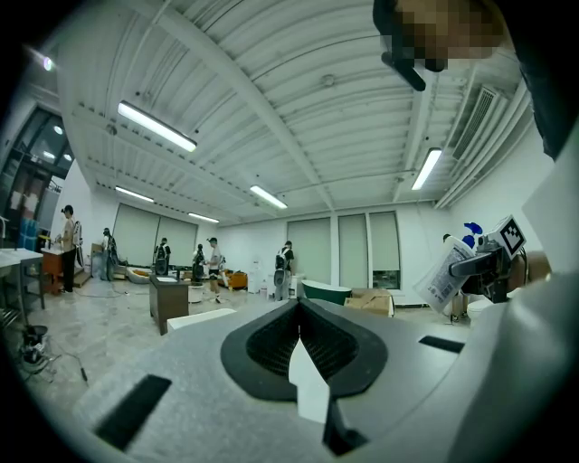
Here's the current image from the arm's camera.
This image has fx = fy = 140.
Let me know the depth of the spot at (x=301, y=250). In cm, please. Round it. Number only. 420
What's the z-distance of the spot at (x=286, y=161) from the camera? In cm, please. Round it. Number only. 223
Does the spot at (x=339, y=154) or the spot at (x=212, y=169) sit farther from the camera? spot at (x=212, y=169)
What is the Euclidean distance between the spot at (x=339, y=154) and the spot at (x=317, y=248)? In cm, please. Round it. Number only. 267
closest to cam between the spot at (x=365, y=156) and the spot at (x=317, y=248)? spot at (x=365, y=156)
